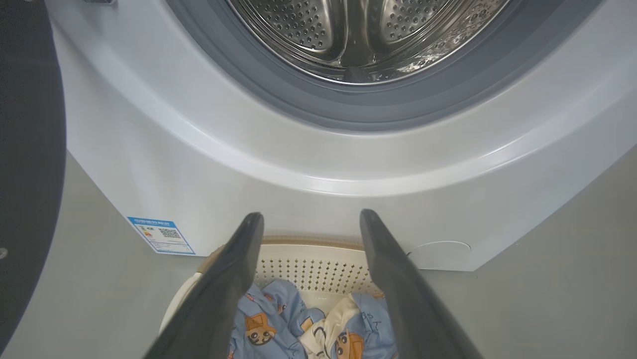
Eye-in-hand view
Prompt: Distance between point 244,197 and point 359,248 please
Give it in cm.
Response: ~17.3 cm

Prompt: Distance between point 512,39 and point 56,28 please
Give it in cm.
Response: ~33.8 cm

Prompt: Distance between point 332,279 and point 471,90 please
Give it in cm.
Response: ~32.0 cm

